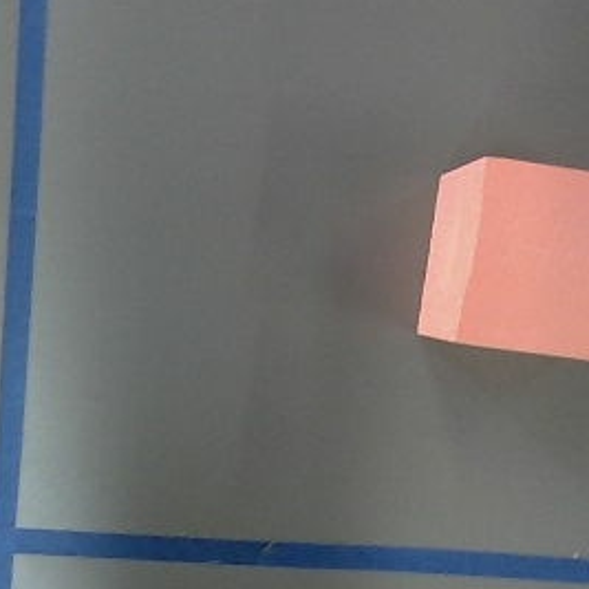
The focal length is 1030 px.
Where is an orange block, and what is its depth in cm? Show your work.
Location: (539, 254)
Endpoints: (527, 352), (552, 166)
Size in pixels = √((552 − 527)² + (352 − 166)²) = 188 px
Real size ≈ 6.0 cm
Depth = focal length × real size ÷ size in pixels = 1030 × 6.0 ÷ 188 = 32.9 cm
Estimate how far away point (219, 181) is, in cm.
38.0
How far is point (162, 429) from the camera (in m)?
0.388
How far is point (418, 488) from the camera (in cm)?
39.9
